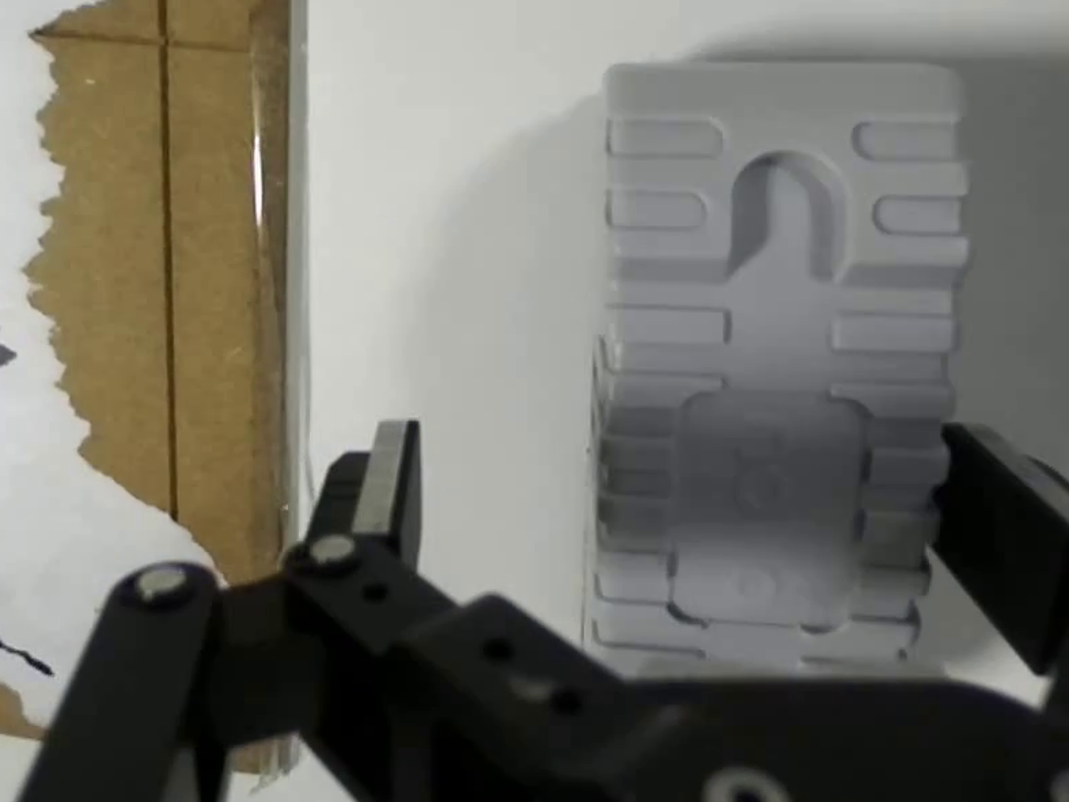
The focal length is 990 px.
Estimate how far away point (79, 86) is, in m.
0.21
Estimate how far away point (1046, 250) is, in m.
0.19
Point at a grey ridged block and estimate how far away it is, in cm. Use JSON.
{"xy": [785, 170], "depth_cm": 14.6}
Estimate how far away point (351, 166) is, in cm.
20.5
